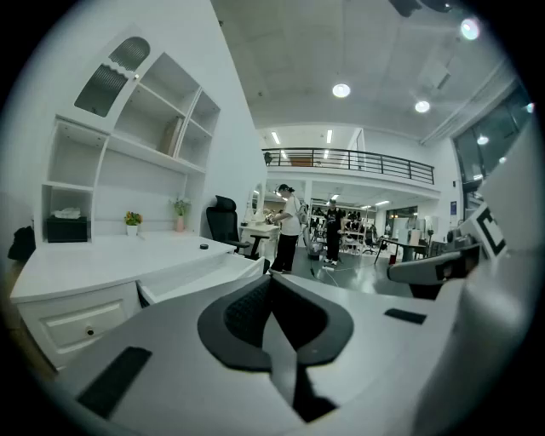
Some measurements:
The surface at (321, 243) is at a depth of 124.9 in.
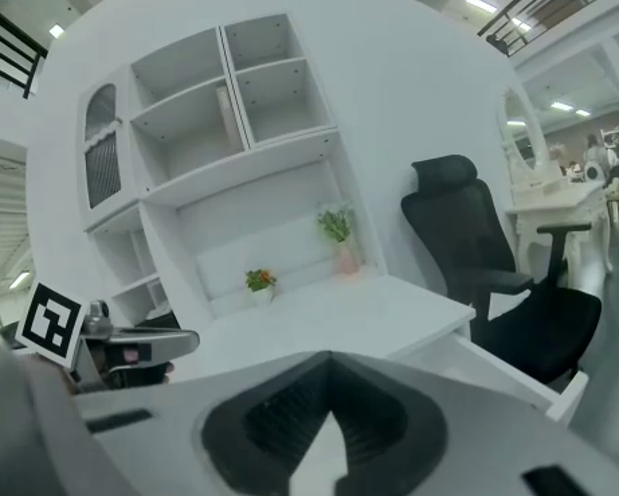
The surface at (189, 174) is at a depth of 22.7 in.
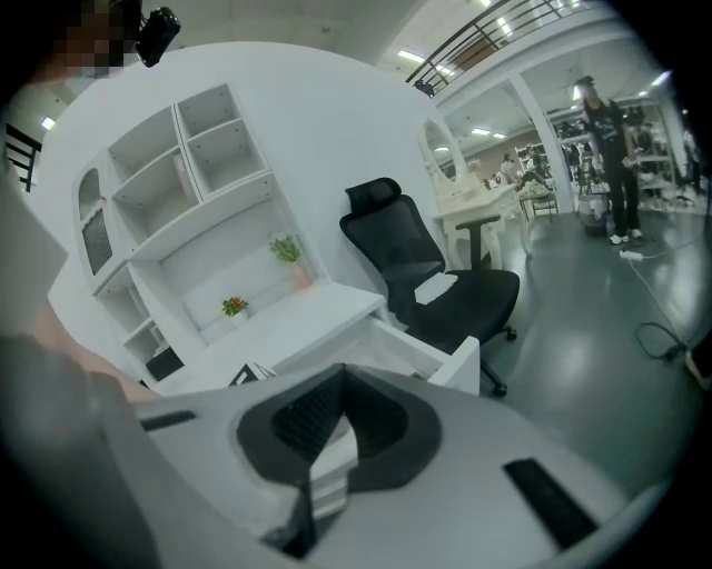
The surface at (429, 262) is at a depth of 18.1 in.
